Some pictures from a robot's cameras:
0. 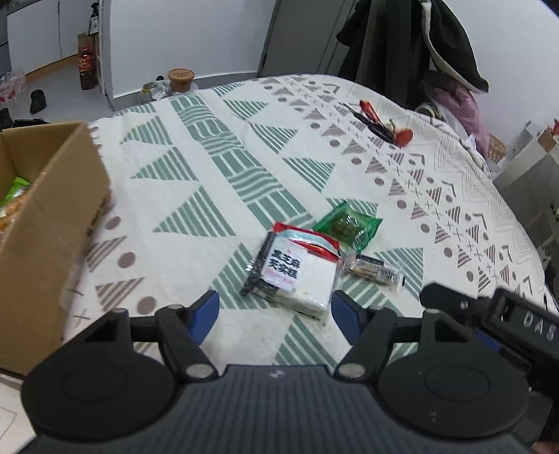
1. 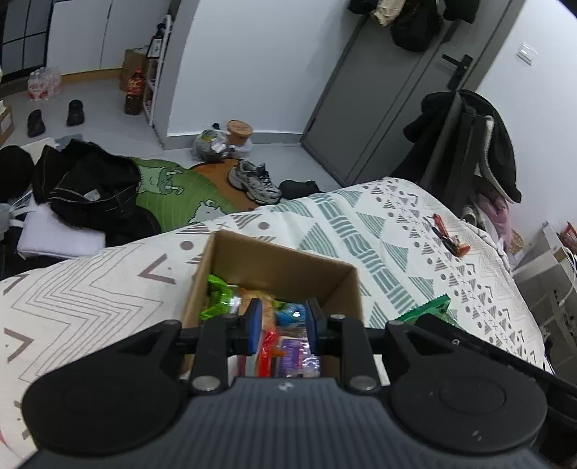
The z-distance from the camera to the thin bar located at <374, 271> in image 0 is 23.3 centimeters.
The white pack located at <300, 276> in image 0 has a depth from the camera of 20.5 centimeters.
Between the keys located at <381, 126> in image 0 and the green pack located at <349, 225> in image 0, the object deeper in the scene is the keys.
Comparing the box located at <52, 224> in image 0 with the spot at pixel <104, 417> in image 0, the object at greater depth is the box located at <52, 224> in image 0.
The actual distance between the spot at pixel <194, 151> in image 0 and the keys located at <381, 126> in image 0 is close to 34.8 centimeters.
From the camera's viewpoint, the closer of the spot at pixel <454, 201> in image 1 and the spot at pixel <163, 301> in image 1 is the spot at pixel <163, 301> in image 1.
